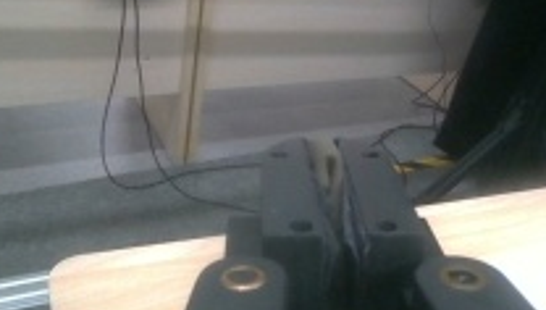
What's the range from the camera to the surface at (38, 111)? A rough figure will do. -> Roughly 69 inches.
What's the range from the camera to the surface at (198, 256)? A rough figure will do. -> Roughly 18 inches.
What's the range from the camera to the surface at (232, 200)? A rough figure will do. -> Roughly 62 inches.
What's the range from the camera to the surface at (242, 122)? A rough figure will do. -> Roughly 76 inches.
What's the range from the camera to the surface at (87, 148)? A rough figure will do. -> Roughly 65 inches.
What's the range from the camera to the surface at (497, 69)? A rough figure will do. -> Roughly 63 inches.
